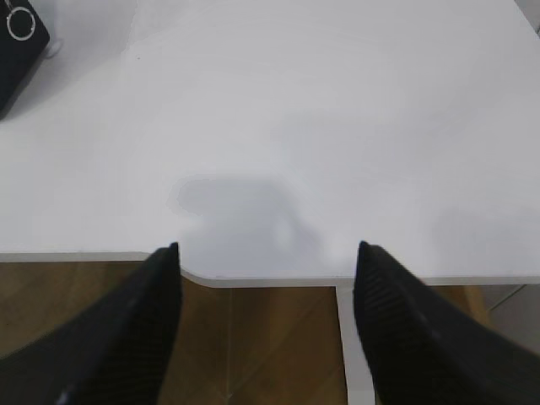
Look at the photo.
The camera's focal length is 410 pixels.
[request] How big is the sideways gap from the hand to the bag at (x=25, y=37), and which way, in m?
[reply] 0.23 m left.
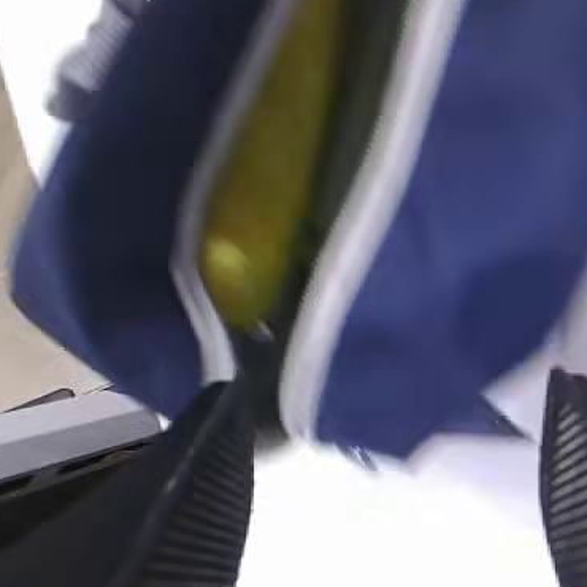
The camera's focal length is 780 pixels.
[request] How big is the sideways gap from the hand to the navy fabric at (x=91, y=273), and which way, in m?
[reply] 0.09 m left.
